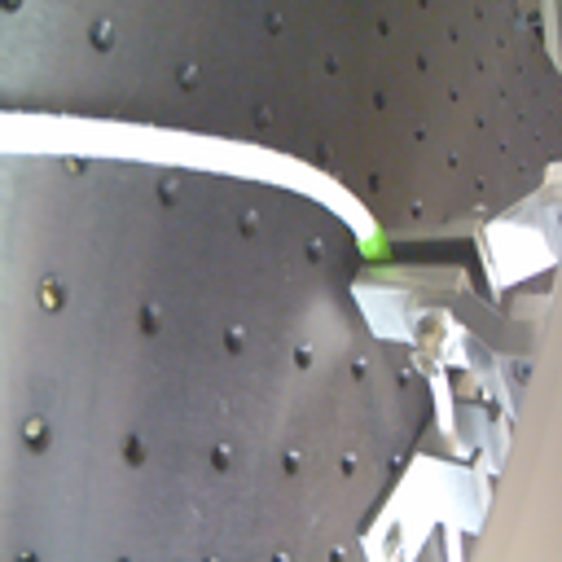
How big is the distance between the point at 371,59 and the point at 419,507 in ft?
0.425

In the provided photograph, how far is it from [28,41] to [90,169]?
2.8 centimetres

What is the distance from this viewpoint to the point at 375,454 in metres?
0.156

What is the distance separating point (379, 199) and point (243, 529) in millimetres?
95

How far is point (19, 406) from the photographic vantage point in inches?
3.58

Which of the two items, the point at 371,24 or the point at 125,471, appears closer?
the point at 125,471

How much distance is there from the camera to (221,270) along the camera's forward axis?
122 millimetres

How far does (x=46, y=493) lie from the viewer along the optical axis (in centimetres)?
9.3

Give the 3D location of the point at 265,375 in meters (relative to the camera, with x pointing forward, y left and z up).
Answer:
(0.130, 0.003, -0.020)

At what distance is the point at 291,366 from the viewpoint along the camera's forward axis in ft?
0.444

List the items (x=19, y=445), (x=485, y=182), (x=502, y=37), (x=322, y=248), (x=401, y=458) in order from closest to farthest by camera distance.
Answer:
(x=19, y=445) < (x=322, y=248) < (x=401, y=458) < (x=485, y=182) < (x=502, y=37)

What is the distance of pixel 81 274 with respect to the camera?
0.101 metres

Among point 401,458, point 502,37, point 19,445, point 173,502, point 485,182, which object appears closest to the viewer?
point 19,445

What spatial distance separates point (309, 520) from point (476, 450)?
63 millimetres

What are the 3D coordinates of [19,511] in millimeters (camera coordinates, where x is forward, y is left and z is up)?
(89, 58, -39)

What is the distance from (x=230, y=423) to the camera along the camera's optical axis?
123mm

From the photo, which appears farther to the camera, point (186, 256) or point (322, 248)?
point (322, 248)

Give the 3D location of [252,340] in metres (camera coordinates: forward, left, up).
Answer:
(0.127, 0.007, -0.013)

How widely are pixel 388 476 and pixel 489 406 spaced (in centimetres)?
4.5

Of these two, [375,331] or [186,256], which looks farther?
[375,331]

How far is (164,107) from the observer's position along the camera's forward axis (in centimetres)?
11.4

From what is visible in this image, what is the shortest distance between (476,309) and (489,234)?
25 millimetres

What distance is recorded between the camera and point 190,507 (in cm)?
11.5
